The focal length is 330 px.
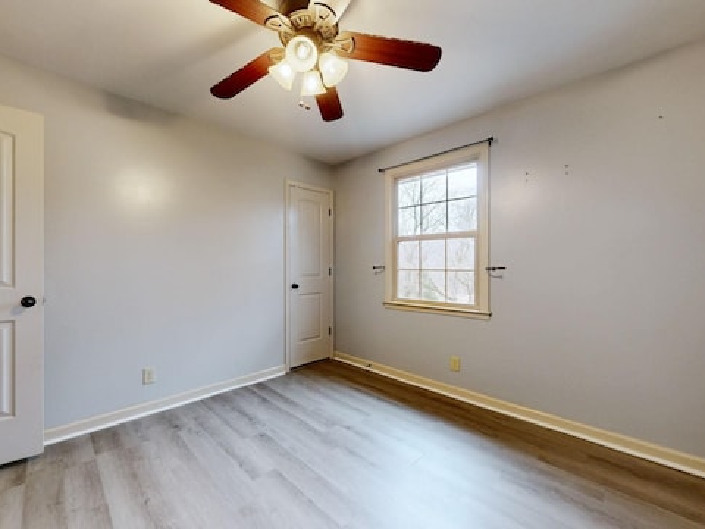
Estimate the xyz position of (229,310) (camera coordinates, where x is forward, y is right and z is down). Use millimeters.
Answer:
(2954, -1159, 429)

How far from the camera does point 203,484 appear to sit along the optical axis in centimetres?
165

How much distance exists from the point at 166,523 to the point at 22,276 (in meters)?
1.57

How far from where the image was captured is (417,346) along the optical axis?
3186 millimetres

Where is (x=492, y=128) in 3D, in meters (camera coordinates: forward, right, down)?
(2.72, 1.09, -1.08)

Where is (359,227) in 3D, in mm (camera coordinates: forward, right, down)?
(3706, 46, -422)

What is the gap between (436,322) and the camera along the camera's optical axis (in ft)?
10.1

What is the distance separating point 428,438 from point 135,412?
2.12m

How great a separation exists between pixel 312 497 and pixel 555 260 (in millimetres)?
2166

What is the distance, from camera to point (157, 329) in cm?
248

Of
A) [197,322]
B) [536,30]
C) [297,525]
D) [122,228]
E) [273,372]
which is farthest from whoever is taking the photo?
[273,372]

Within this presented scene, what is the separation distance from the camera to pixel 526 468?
6.36 ft

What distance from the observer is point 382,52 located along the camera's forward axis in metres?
1.47

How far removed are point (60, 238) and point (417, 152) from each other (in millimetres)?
2941

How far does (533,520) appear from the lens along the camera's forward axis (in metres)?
1.55

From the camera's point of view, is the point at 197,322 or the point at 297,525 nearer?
the point at 297,525

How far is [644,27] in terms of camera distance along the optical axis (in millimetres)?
1846

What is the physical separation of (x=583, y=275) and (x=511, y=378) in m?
0.91

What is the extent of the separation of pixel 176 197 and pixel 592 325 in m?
3.18

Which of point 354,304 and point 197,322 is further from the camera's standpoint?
point 354,304

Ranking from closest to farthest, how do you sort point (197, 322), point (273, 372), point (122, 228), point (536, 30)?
point (536, 30), point (122, 228), point (197, 322), point (273, 372)

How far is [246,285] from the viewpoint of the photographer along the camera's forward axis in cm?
309

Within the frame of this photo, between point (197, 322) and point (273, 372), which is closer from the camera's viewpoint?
point (197, 322)
